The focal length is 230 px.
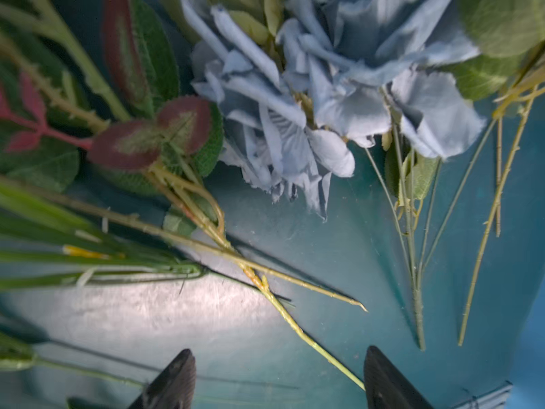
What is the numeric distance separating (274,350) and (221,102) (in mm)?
174

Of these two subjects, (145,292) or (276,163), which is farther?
(145,292)

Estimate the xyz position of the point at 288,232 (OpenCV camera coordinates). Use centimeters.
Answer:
(1.2, 2.0, 16.4)

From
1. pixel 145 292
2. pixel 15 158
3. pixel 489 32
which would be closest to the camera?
pixel 489 32

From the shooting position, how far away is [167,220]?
0.130m

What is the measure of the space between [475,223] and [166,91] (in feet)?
1.093

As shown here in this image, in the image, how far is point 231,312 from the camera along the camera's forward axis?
0.158m

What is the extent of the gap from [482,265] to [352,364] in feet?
0.734

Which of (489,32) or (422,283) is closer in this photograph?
(489,32)

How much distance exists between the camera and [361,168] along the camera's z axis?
178 mm

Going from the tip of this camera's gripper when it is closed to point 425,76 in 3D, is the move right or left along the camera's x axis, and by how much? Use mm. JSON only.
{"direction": "right", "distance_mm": 51}

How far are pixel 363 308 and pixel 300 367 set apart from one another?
78mm

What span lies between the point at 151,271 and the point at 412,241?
211 millimetres

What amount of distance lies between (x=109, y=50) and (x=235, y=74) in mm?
56

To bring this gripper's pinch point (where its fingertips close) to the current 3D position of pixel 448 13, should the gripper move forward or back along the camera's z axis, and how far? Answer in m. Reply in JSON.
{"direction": "back", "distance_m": 0.019}

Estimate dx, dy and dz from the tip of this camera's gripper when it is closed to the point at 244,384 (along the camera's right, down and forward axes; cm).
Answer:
(-2.5, 7.8, 8.4)

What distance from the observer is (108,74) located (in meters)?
0.108

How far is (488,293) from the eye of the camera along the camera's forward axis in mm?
315

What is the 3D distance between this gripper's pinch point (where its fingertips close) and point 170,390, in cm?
4.2

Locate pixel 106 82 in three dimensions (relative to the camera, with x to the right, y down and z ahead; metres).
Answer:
(-0.075, -0.051, 0.110)

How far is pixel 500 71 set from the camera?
0.248 ft

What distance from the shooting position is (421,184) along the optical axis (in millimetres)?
158

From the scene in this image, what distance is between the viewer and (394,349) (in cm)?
24.8

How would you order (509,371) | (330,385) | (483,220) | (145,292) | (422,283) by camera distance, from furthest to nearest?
1. (509,371)
2. (483,220)
3. (422,283)
4. (330,385)
5. (145,292)

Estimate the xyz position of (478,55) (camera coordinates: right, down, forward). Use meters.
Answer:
(0.067, -0.045, 0.076)

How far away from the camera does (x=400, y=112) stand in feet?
0.289

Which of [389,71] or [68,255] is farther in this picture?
[68,255]
